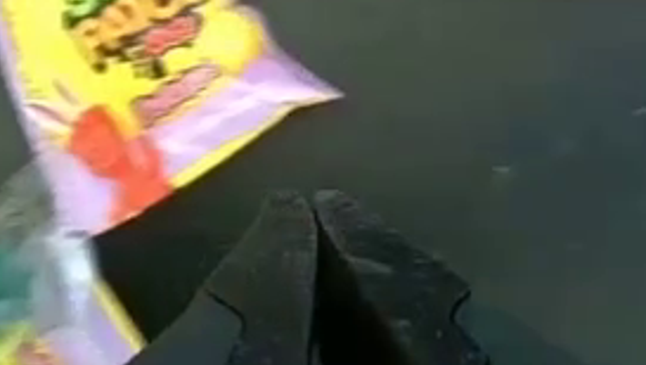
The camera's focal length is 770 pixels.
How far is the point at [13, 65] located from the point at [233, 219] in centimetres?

6.8 centimeters

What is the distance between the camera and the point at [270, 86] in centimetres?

17.6 centimeters

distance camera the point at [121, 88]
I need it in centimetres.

17.5 centimeters

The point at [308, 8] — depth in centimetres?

20.1 centimeters

